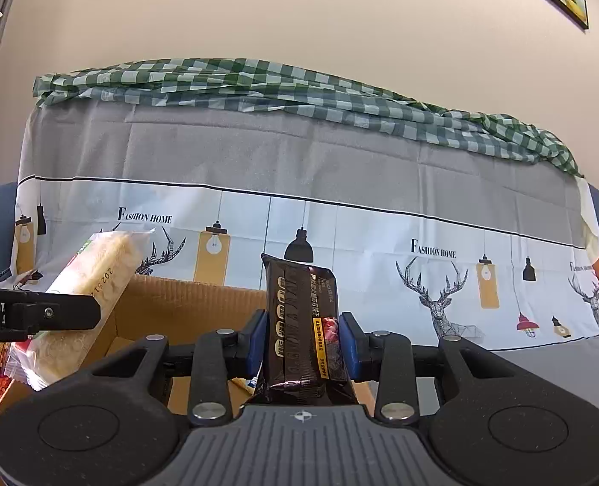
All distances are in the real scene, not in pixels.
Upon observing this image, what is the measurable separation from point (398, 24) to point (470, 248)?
656 mm

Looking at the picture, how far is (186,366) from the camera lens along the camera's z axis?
8.5 cm

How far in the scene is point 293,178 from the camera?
636mm

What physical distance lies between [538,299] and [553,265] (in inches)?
5.79

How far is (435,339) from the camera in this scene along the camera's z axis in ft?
1.844

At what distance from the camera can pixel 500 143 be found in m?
0.720

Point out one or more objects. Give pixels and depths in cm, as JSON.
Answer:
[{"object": "box", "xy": [179, 303], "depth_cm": 37.3}, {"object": "dark brown snack bar pack", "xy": [301, 320], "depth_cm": 12.4}]

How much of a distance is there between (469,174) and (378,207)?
0.278m

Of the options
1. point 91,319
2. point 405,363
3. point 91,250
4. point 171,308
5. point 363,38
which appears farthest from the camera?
point 363,38

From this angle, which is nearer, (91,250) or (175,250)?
(91,250)

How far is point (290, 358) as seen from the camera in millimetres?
109

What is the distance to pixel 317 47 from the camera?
0.733m

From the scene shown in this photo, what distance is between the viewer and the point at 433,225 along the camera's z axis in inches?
26.56

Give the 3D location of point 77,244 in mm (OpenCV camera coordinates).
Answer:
(-466, 4, 552)

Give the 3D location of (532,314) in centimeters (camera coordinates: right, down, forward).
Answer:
(58.8, 18.1, 63.7)

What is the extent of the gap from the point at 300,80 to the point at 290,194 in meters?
0.298

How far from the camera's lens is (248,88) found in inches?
23.60

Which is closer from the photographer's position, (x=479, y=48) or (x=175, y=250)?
(x=175, y=250)
